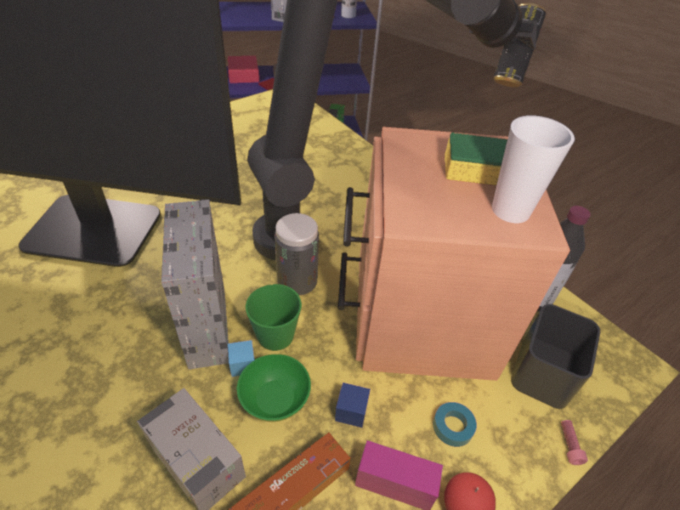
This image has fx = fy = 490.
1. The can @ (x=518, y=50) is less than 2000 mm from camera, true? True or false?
True.
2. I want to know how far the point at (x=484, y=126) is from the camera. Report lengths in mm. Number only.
2657
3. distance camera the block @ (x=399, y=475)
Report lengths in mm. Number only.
603
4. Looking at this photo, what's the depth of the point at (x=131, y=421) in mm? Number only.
691
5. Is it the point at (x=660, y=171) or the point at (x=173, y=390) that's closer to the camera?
point at (x=173, y=390)
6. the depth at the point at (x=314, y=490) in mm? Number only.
610
